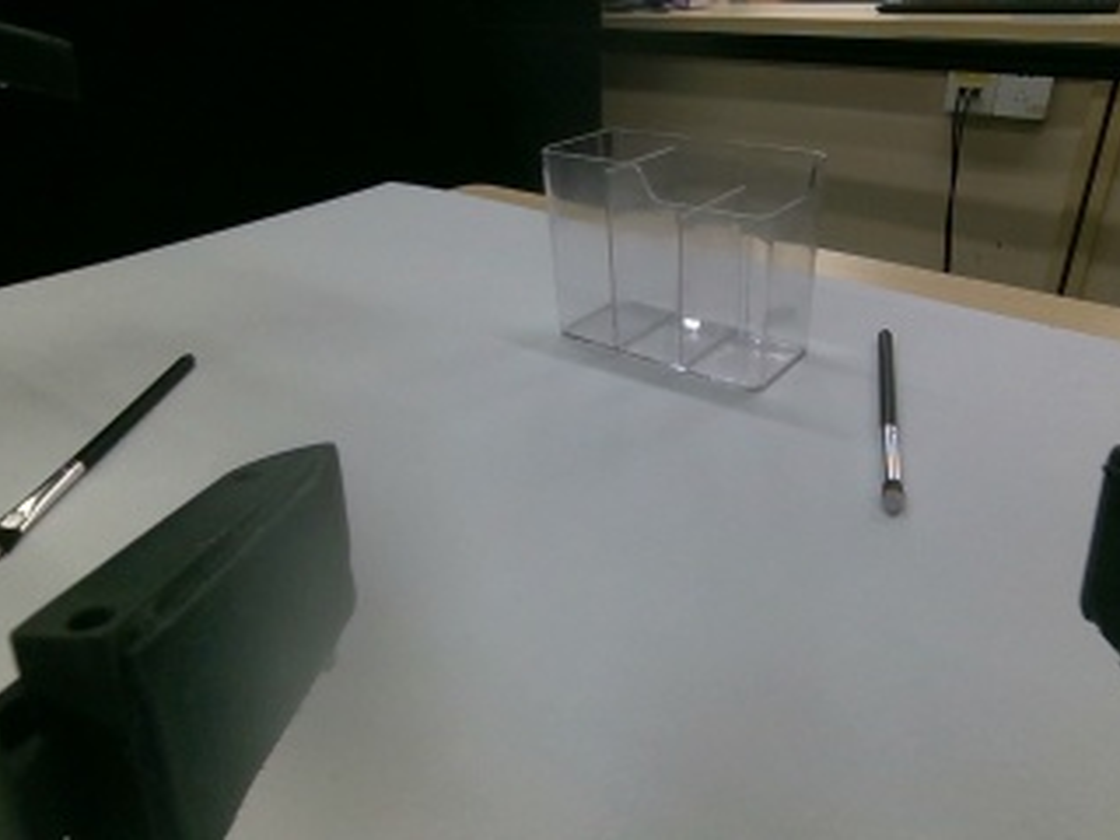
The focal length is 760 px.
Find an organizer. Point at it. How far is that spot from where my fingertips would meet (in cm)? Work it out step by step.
Where the fingertips would meet: pixel (706, 462), depth ≈ 11.2 cm
Organizer: pixel (680, 211), depth ≈ 33.6 cm
Ahead = object depth - fingertip depth = 33.6 - 11.2 = 22.4 cm
Right of the fingertips ≈ 0.7 cm
Down from the fingertips ≈ -9.8 cm
Distance = √(ahead² + right² + down²) = √(22.4² + 0.7² + (-9.8)²) = 24.5 cm
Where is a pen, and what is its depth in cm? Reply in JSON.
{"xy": [1, 537], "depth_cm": 28.0}
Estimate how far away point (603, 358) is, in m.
0.40
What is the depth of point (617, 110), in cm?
174.5
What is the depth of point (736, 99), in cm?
158.2
